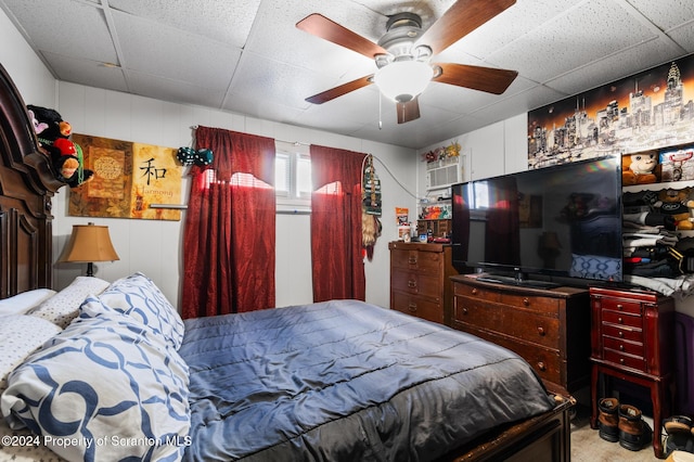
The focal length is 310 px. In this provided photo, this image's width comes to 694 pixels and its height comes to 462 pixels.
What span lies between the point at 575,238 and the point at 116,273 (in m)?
3.72

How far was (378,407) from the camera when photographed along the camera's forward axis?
3.39 ft

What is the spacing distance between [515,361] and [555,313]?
1.04m

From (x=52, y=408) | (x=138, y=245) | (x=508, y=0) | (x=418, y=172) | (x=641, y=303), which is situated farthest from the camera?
(x=418, y=172)

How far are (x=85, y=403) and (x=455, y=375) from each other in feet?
3.80

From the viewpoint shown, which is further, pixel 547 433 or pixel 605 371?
pixel 605 371

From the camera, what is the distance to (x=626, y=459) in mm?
1806

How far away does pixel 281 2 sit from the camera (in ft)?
5.35

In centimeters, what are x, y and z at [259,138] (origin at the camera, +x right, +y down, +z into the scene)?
(-91, -97, 322)

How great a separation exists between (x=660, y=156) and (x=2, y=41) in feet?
13.7

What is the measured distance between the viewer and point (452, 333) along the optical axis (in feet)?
5.58

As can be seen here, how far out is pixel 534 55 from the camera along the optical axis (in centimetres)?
208

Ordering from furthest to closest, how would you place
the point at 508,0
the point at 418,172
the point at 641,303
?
the point at 418,172
the point at 641,303
the point at 508,0

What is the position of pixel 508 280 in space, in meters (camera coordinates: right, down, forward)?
(1.41, 0.43, 2.70)

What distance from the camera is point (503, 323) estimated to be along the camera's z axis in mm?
2494

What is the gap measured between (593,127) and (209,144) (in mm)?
3387

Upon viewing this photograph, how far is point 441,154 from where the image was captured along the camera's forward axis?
395 centimetres

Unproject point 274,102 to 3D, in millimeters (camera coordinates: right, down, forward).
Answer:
(-667, -1188, 2852)

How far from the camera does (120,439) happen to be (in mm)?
701

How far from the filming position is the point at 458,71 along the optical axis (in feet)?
5.67

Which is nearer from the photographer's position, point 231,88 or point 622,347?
point 622,347

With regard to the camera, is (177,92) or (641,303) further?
(177,92)

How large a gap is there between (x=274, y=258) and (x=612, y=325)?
2.82 meters
